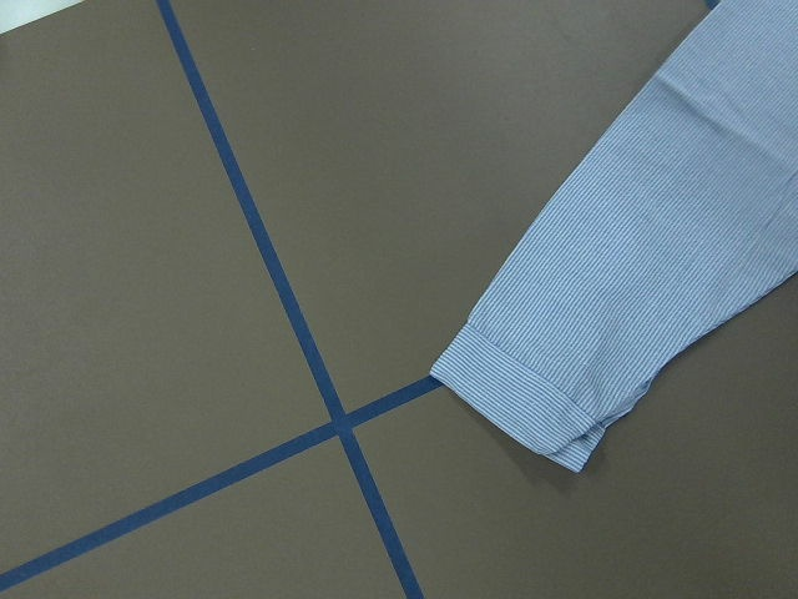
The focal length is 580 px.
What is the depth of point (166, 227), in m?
0.424
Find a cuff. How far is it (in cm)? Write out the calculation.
Location: (494, 383)
Edges: (448, 347), (590, 454)
Size in pixels = √((590 - 448)² + (454 - 347)²) = 178 px
Actual size ≈ 11.4 cm
Depth = focal length · actual size / size in pixels = 580 · 11.4 / 178 = 37.1 cm
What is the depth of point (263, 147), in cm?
43.7
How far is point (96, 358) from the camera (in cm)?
40.2
